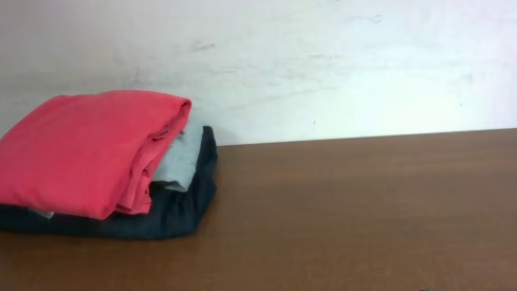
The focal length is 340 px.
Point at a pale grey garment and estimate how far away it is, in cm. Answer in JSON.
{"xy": [177, 167], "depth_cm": 41.4}
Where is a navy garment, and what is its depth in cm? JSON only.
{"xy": [179, 207], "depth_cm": 39.7}
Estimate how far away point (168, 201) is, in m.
0.398
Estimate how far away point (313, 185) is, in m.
0.485
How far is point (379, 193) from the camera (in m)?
0.459
